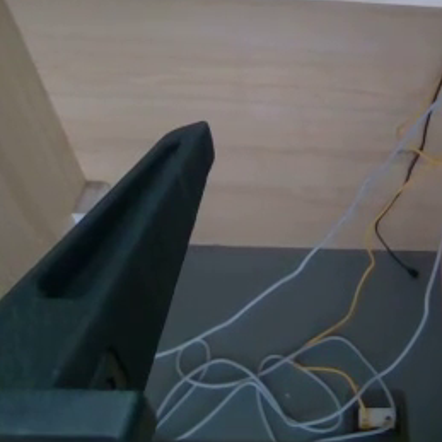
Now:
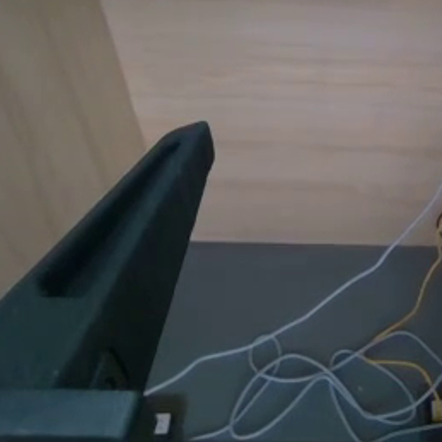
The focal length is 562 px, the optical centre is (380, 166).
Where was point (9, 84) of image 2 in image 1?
out of view
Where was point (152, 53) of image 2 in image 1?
[66, 52]
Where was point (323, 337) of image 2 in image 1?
[254, 341]
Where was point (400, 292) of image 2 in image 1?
[336, 297]
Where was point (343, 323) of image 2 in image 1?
[276, 327]
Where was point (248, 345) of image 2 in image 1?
[173, 349]
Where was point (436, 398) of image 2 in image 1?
[361, 406]
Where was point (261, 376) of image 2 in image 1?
[187, 381]
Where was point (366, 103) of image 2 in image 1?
[288, 104]
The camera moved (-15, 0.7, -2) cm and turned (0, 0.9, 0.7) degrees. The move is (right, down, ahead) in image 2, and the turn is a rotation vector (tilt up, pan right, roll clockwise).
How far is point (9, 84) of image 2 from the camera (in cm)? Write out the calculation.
Same point in image 1: out of view, so can't triangulate
Depth ≈ 63.7 cm
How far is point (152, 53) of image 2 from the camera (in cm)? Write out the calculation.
Same point in image 1: (66, 52)
Lens distortion: small
Without the rotation = (66, 52) rotated by (0, -0.9, -0.7) degrees = (53, 55)
Shift in x = 53 - 152 = -99 px
Pixels from centre = 53 - 380 = -327 px
Depth = (focal length * move right - pixels from centre * move ahead) / shift = (562 * (-15) - (-327) * (-2)) / (-99) = (-8430 - 654) / (-99) = -9084 / (-99) = 91.8 cm
